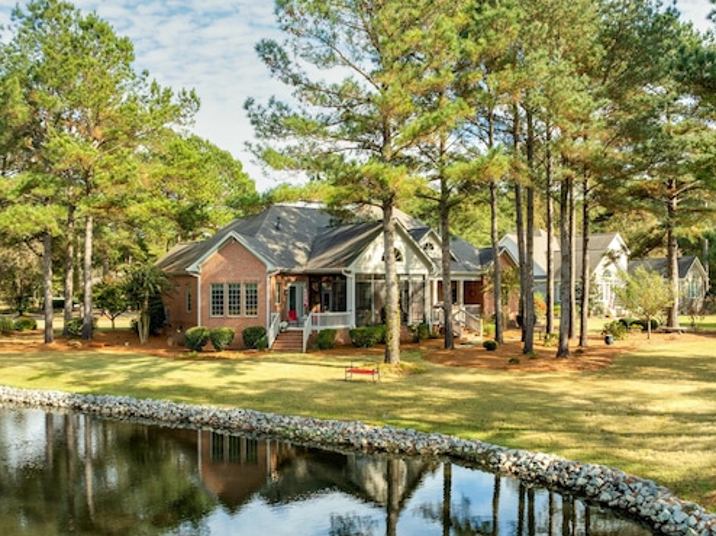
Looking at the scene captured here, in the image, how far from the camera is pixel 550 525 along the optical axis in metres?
9.70

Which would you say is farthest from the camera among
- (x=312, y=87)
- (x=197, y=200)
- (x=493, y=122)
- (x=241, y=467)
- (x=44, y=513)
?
(x=197, y=200)

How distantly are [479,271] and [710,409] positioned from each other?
20.0 meters

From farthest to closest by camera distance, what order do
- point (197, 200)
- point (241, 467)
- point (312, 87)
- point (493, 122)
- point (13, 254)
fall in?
point (13, 254)
point (197, 200)
point (493, 122)
point (312, 87)
point (241, 467)

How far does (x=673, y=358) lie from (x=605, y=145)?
886 centimetres

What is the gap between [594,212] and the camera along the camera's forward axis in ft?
164

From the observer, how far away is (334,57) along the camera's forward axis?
2110 centimetres

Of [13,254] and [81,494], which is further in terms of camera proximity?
[13,254]

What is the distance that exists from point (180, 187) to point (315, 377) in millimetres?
13920

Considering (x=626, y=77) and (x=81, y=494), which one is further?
(x=626, y=77)

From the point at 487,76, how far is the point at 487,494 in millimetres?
15552

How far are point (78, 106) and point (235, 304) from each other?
37.5ft

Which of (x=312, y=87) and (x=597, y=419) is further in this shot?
(x=312, y=87)

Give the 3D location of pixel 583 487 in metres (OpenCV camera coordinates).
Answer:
(4.05, 3.95, 10.74)

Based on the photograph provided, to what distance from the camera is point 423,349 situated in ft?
89.2

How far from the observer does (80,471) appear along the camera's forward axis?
40.7ft

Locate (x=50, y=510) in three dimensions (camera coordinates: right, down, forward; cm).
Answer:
(-534, 421, 1024)

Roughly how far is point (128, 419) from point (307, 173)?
993 cm

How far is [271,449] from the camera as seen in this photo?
45.6ft

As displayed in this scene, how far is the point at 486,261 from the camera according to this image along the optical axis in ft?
128

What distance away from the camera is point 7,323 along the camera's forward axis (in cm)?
3399

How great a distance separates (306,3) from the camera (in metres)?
20.0

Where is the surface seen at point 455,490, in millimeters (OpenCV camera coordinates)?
(1846, 4204, 11247)
